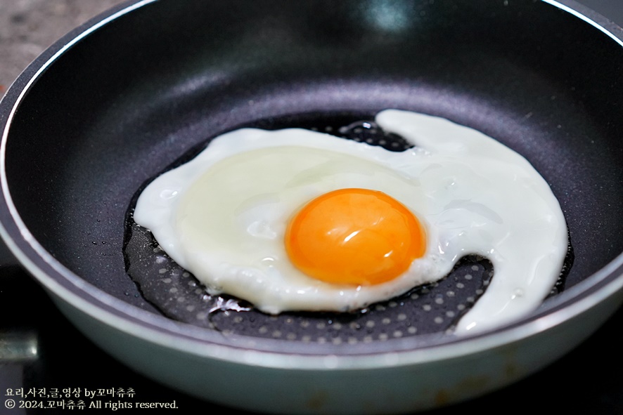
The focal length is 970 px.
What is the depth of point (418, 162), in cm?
30.5
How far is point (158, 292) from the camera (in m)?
0.274
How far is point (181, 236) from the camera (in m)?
0.282
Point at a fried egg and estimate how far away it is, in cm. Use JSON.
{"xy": [358, 218], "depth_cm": 27.1}
